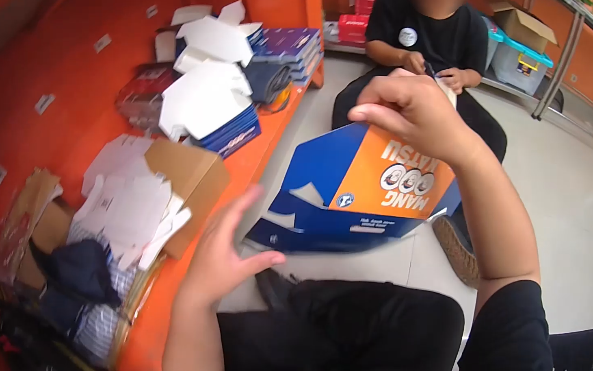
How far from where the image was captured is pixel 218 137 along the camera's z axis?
25.63 inches

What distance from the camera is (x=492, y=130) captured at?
2.494 ft

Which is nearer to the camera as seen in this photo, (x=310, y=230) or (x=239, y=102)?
(x=310, y=230)

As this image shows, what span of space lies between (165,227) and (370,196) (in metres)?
0.42

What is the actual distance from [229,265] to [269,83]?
65.4 centimetres

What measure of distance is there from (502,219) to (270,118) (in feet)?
2.31

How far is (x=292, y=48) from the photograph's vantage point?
0.81m

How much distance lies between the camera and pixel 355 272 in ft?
2.22

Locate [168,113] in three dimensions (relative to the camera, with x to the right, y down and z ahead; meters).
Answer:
(-0.363, -0.209, 0.629)

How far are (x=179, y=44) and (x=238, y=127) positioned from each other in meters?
0.46

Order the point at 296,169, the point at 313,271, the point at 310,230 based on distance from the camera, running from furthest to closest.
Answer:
the point at 313,271 > the point at 310,230 > the point at 296,169

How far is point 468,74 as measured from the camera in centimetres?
74.8

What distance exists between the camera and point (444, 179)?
0.29m

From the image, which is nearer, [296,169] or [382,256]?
[296,169]

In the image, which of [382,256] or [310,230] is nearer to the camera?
[310,230]

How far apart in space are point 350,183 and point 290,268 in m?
0.53

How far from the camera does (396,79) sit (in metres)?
0.18

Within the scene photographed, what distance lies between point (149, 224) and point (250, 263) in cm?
35.8

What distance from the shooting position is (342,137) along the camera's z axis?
220mm

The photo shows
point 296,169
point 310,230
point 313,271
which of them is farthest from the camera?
point 313,271

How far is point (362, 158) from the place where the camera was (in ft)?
0.76

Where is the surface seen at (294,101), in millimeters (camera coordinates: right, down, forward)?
(-8, -291, 841)

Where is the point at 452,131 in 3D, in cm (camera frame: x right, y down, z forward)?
(13.1, -4.6, 17.8)
